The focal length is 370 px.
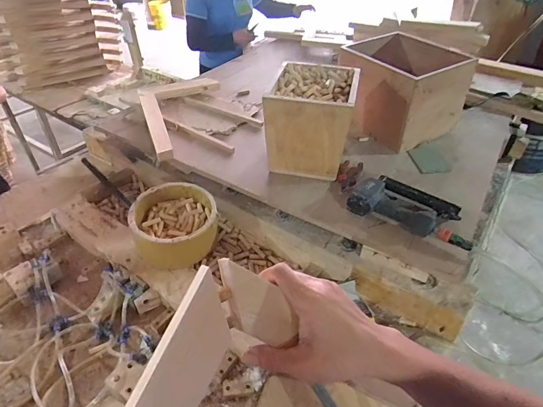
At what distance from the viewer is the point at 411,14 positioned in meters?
1.834

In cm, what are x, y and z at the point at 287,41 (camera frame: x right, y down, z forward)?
(8.8, -86.7, 195.8)

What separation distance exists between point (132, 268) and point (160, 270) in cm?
7.5

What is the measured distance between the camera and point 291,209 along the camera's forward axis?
36.71 inches

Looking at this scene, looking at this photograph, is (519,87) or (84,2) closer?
(519,87)

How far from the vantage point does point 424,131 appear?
1.157 m

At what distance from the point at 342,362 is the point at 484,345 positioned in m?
1.640

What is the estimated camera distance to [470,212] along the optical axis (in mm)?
975

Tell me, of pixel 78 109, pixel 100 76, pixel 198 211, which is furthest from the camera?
pixel 100 76

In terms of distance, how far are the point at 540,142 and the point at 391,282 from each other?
83.83 inches

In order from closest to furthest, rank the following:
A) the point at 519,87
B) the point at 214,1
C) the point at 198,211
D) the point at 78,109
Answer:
the point at 198,211 < the point at 519,87 < the point at 78,109 < the point at 214,1

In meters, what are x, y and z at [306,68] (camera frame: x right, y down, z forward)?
(0.102, -0.394, 1.062)

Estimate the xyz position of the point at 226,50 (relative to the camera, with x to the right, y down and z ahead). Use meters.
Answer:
(-0.260, -0.889, 2.123)

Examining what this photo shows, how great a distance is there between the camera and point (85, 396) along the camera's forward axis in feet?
2.424

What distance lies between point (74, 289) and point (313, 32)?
1873 mm

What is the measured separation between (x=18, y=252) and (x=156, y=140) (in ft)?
1.658

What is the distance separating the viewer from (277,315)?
1.232 ft

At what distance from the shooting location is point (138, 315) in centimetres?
88.2

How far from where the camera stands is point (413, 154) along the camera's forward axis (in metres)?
1.182

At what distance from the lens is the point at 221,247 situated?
1000 mm

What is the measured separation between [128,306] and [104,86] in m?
1.444

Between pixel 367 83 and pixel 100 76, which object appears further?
pixel 100 76
